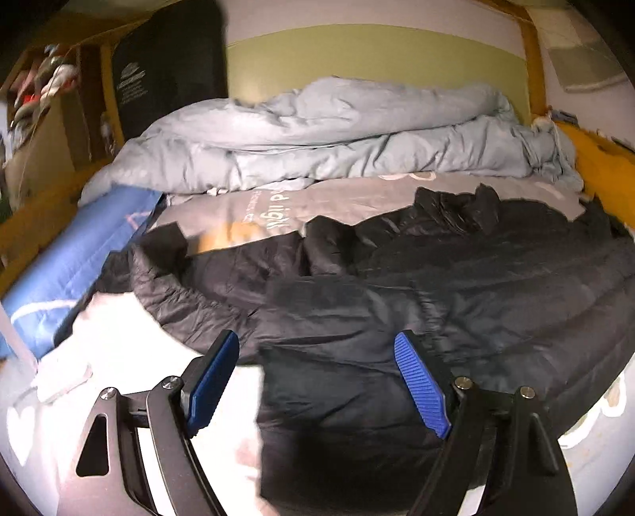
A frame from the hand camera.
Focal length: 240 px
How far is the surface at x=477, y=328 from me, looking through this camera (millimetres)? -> ~179 millimetres
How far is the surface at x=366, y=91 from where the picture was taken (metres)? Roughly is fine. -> ~0.51 metres
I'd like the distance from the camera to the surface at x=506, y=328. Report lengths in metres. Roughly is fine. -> ~0.17 metres
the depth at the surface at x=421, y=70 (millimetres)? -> ~682 millimetres
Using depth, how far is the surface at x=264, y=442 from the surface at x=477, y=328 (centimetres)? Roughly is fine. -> ~20 centimetres
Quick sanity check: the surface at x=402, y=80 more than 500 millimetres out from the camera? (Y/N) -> Y
